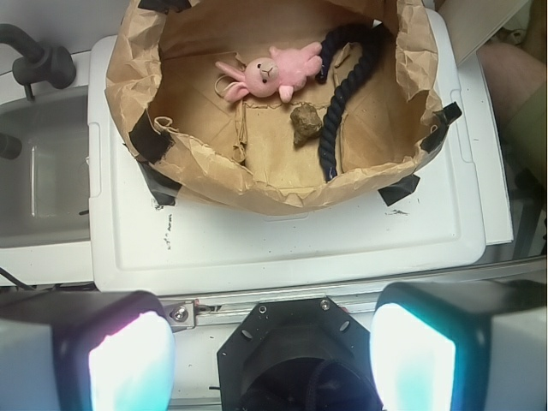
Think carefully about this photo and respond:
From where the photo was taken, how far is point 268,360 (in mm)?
209

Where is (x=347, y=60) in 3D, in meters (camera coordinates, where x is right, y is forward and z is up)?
(0.091, 0.293, 0.158)

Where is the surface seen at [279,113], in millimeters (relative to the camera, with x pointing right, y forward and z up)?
(20, 299, 102)

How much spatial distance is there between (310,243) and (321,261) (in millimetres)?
21

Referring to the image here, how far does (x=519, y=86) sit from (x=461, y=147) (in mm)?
279

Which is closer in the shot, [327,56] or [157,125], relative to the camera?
[157,125]

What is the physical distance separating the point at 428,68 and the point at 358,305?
214mm

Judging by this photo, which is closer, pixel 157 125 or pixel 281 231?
pixel 157 125

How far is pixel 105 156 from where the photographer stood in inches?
11.71

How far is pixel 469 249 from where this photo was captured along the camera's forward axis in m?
0.28

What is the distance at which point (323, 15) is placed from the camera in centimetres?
28.7

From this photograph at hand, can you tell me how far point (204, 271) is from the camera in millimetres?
284

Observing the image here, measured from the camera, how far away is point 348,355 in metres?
0.23

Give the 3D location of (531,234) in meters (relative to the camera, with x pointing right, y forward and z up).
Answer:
(0.879, 0.835, -0.081)

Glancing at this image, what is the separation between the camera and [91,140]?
0.984 feet

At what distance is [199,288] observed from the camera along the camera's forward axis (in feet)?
0.93

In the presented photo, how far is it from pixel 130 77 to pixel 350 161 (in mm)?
210

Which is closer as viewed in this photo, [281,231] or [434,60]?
[434,60]

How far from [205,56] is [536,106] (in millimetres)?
506

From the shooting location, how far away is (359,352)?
0.831ft

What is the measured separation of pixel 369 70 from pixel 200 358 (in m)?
0.34
